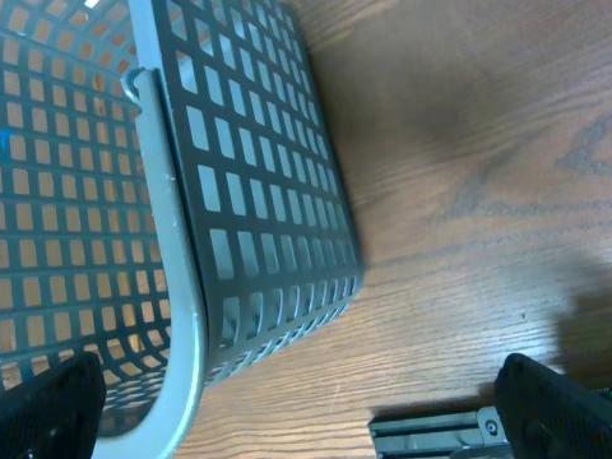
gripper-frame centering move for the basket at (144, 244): Left: 156 mm, down: 128 mm.
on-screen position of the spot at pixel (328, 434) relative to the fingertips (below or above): Below.
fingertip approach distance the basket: 305 mm.
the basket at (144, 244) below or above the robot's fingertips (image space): Above.
